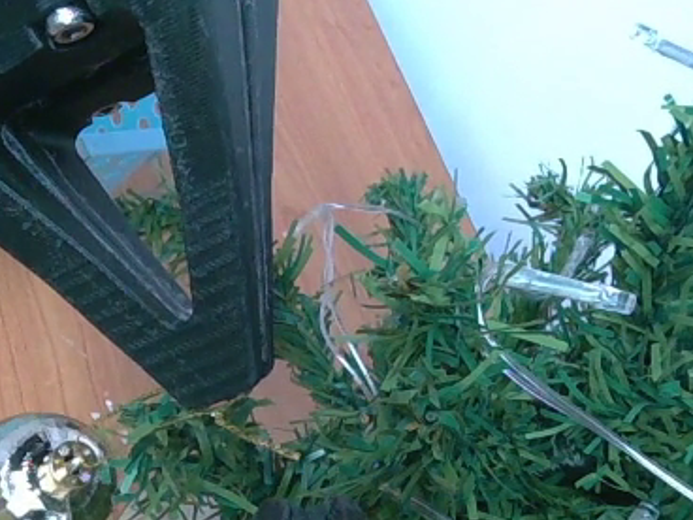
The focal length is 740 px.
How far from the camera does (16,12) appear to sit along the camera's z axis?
0.330 feet

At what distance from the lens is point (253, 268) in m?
0.117

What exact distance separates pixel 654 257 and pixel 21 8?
123mm

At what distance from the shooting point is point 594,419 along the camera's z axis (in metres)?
0.143

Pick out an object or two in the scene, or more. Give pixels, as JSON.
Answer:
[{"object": "silver bauble", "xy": [38, 487]}]

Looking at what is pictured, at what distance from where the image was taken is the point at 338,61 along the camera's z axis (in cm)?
61.1

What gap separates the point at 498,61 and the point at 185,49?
564 mm

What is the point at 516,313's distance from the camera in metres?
0.148

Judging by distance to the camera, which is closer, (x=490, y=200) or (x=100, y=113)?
(x=100, y=113)

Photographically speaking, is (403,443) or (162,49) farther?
(403,443)

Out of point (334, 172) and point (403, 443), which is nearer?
point (403, 443)

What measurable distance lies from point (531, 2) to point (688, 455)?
532 mm

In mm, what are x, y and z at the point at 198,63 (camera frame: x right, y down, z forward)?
(-21, -28, 103)

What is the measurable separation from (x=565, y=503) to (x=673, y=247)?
5.7 cm

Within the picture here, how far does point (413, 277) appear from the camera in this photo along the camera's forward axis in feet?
0.421

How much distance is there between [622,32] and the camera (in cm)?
55.8

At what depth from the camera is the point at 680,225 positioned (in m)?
0.149

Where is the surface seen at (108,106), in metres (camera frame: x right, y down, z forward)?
(-0.046, -0.030, 0.142)
